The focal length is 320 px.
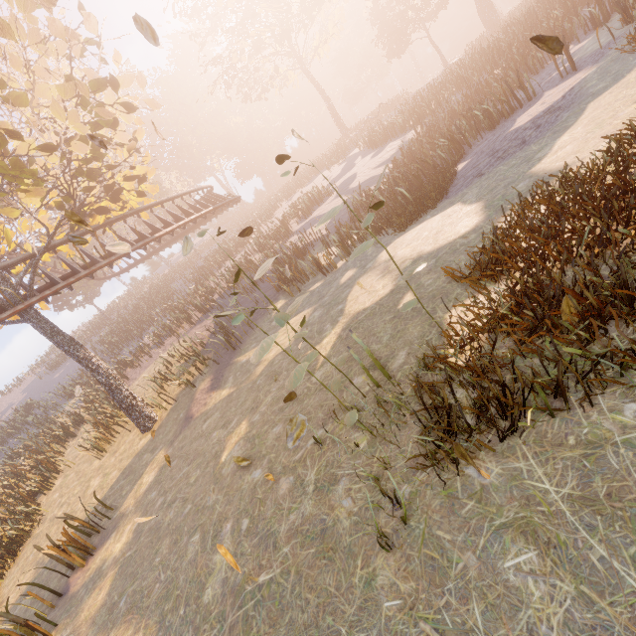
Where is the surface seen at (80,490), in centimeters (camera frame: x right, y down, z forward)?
(-965, 702, 1295)

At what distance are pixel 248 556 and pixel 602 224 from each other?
5736mm

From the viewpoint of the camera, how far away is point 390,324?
6000mm

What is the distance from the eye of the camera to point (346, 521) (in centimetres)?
339

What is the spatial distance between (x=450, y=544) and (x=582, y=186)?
16.5ft

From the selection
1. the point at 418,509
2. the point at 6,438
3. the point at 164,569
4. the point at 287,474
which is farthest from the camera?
the point at 6,438

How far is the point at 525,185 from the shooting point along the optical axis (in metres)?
6.52

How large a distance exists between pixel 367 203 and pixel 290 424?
14148mm

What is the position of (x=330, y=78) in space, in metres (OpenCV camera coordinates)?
(2.52, -48.63, 64.44)

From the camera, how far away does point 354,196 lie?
16781 mm

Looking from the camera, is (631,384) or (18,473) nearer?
(631,384)

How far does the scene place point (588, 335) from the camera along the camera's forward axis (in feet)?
9.86

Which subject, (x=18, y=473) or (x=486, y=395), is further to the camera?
(x=18, y=473)

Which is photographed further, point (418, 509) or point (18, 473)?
point (18, 473)

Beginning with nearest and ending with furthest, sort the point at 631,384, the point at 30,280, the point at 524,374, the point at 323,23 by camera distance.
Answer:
the point at 631,384
the point at 524,374
the point at 30,280
the point at 323,23

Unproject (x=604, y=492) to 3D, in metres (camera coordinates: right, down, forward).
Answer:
(1.91, 1.16, 2.12)

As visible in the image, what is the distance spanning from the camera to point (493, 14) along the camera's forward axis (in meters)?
34.6

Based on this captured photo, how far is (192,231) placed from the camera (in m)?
31.6

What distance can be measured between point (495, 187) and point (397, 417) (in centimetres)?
657

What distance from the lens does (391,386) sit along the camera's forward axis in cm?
454

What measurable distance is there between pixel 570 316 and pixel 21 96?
1430cm

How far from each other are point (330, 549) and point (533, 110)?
13757 millimetres

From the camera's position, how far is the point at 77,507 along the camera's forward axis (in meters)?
12.0
